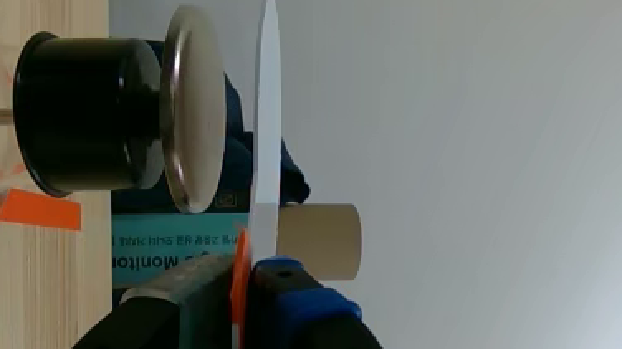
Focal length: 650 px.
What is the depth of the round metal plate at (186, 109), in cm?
14.9
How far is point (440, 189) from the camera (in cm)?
118.4
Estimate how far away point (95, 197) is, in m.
0.491
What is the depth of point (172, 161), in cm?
13.9
